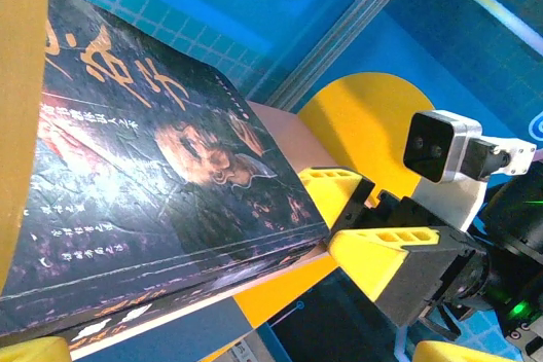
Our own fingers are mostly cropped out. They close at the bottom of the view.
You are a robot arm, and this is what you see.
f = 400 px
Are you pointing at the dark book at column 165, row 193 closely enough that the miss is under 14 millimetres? no
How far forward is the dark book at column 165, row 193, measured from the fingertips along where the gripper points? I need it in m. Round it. about 0.08 metres
